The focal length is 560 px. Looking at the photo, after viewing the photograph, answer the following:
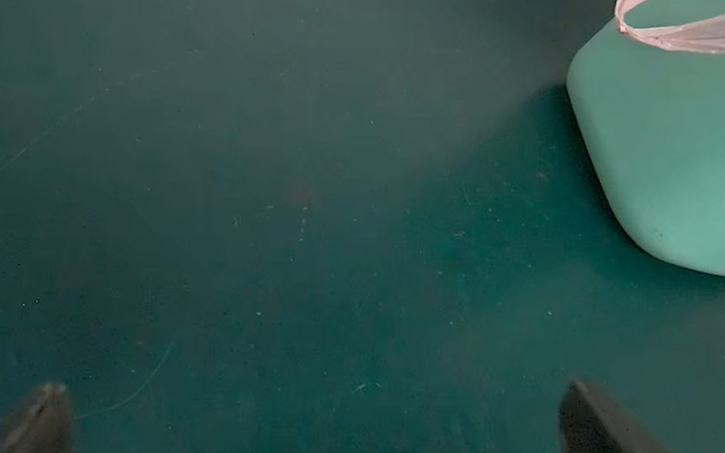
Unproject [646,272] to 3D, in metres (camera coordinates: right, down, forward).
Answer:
(0.197, 0.025, 0.427)

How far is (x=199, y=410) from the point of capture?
0.843ft

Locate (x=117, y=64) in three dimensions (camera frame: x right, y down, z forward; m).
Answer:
(-0.140, -0.086, 0.297)

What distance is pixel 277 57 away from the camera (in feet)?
1.156

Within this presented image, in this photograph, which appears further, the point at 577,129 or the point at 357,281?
the point at 577,129

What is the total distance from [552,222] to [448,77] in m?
0.121

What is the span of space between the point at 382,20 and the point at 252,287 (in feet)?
0.741

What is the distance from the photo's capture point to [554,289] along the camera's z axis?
38.1 cm

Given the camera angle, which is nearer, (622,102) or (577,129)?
(622,102)

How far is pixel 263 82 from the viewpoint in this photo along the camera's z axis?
1.113ft

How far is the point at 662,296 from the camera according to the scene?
425 mm

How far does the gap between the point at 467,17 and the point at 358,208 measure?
0.722 feet

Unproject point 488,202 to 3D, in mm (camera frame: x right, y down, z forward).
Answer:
(82, -18, 386)

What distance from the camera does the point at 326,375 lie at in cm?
29.0

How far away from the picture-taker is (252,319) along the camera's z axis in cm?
28.2

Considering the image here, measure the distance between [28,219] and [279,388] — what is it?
136 mm

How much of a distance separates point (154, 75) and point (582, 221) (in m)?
0.306

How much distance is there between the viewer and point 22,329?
235 mm

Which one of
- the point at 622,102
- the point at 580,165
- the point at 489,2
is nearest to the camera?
the point at 622,102

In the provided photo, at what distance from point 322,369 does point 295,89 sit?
0.158m

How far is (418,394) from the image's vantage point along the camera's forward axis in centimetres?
30.8

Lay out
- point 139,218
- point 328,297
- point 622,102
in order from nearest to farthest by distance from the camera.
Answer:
point 139,218 → point 328,297 → point 622,102

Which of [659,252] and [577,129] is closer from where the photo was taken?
[659,252]
